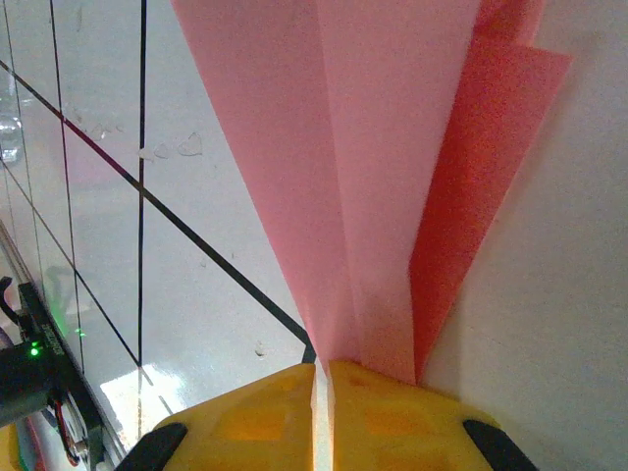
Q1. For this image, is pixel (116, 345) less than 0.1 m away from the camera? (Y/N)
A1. N

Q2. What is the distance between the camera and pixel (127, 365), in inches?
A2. About 8.5 in from the camera.

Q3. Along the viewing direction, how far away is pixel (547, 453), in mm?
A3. Maybe 63 mm.

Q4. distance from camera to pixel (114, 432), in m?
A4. Estimated at 0.272 m.

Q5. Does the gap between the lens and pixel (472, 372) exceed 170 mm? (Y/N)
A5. N

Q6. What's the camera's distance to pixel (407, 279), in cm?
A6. It's about 7.4 cm away.

